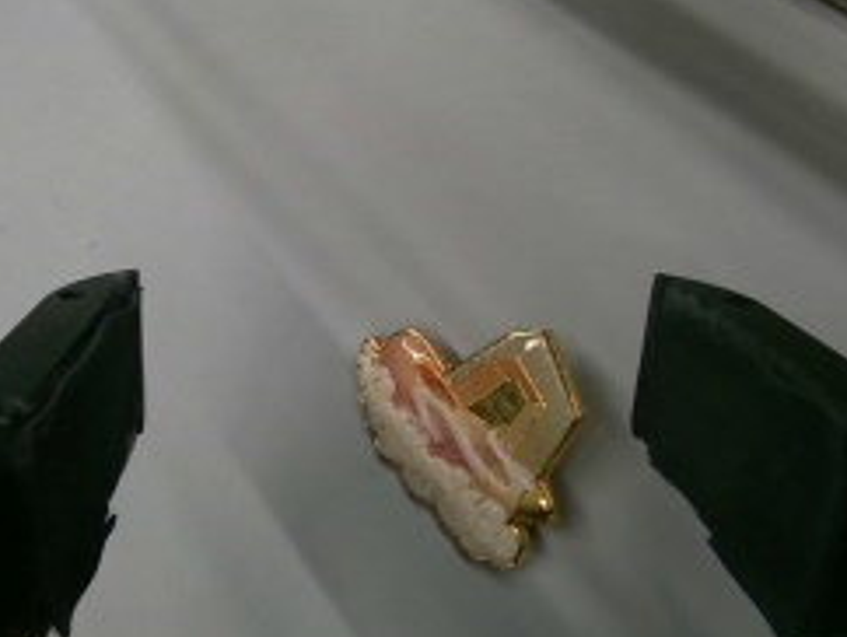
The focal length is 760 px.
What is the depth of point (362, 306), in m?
0.130
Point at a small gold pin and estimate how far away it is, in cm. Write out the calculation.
Position in the image: (470, 421)
Endpoints: (470, 358), (470, 558)
Span in pixels = 558 - 358 = 200 px
True span: about 2.8 cm
Distance from the camera = focal length * true span / span in pixels = 760 * 2.8 / 200 = 10.6 cm
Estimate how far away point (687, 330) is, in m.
0.081
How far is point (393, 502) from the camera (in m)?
0.115
